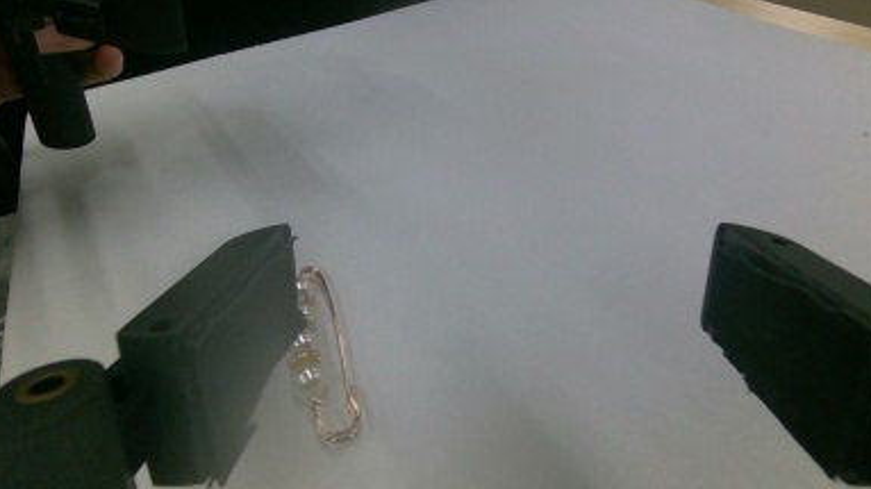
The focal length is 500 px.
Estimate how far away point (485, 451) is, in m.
0.151
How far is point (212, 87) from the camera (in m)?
0.351
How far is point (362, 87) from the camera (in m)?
0.334
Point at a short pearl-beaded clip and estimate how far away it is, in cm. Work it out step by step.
Position in the image: (308, 360)
Edges: (288, 362), (344, 349)
Apparent size = √((344 - 288)² + (362 - 349)²) = 57 px
Real size ≈ 2.0 cm
Distance = focal length × real size / apparent size = 500 × 2.0 / 57 = 17.5 cm
